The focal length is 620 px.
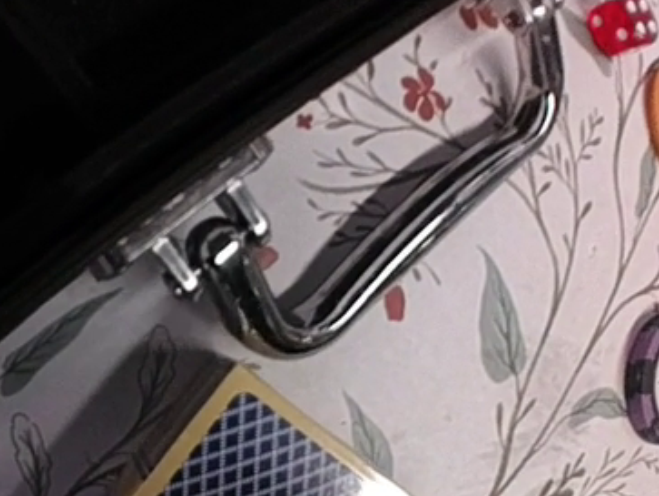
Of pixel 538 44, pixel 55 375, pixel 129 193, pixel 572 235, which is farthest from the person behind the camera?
pixel 572 235

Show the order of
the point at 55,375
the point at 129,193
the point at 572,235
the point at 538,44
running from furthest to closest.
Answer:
the point at 572,235 > the point at 538,44 > the point at 55,375 > the point at 129,193

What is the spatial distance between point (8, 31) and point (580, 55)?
153 millimetres

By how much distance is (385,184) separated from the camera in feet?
0.454

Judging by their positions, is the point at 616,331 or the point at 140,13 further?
the point at 616,331

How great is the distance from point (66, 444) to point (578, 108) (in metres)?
0.157

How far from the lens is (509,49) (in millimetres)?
159

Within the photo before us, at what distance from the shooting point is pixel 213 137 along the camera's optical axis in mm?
88

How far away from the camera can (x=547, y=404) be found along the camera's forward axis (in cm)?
15.2

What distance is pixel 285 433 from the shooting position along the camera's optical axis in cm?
10.3

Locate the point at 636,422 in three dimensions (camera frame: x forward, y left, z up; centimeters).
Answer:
(16.2, -9.1, -4.8)

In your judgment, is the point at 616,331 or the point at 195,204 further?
the point at 616,331

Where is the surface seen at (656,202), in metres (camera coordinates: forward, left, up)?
(0.177, -0.103, 0.016)

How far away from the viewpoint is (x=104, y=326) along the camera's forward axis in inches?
4.38

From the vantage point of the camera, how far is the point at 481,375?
144 millimetres

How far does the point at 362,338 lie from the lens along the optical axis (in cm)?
13.2

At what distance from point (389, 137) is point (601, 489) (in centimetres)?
11.5

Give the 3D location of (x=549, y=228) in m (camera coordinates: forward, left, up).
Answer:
(0.157, -0.058, 0.006)

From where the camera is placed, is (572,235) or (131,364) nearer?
(131,364)

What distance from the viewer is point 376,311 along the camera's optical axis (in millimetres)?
134

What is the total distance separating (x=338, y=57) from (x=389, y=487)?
3.03 inches

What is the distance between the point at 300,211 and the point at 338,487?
0.185 feet

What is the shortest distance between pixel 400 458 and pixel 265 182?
6.7cm
